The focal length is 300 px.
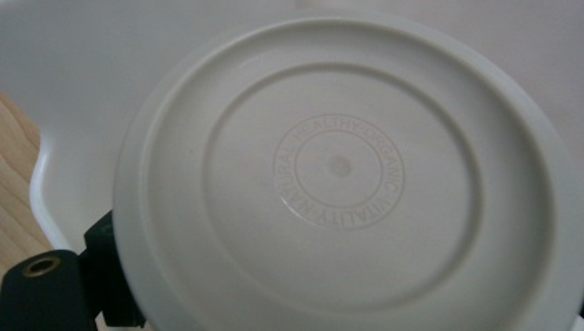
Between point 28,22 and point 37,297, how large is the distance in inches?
2.73

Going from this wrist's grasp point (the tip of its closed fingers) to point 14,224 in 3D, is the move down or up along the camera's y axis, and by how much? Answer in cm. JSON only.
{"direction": "down", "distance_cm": 2.1}

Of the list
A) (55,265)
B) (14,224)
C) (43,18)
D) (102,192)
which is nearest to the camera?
(55,265)

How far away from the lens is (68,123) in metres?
0.098

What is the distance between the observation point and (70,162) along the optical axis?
10.3cm

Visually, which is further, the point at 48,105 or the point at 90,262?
the point at 48,105

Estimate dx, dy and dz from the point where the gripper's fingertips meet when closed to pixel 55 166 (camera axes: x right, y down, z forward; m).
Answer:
(-0.086, -0.006, -0.015)

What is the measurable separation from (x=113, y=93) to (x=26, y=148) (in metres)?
0.094

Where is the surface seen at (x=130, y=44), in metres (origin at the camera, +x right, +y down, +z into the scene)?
(-0.056, -0.042, 0.104)

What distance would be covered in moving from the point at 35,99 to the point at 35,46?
1.6 centimetres

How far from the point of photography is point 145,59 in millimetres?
111

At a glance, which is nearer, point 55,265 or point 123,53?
point 55,265

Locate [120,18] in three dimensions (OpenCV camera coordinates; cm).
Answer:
(-5.6, -4.8, 9.7)

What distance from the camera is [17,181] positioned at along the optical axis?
0.489ft

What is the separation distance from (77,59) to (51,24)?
0.039 feet

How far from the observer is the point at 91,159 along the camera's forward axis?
111mm

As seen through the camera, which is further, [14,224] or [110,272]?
[14,224]

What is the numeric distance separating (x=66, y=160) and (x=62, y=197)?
0.013 meters

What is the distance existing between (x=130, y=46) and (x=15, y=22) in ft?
0.105

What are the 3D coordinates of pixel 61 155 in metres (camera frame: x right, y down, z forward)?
(-0.077, -0.003, 0.099)

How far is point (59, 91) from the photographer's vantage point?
92mm

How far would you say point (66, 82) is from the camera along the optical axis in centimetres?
9.2

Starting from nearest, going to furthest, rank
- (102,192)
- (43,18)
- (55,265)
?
(55,265)
(43,18)
(102,192)

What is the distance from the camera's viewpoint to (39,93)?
8.7 cm

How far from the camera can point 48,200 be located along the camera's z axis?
9.1cm

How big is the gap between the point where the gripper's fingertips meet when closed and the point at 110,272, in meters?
0.070
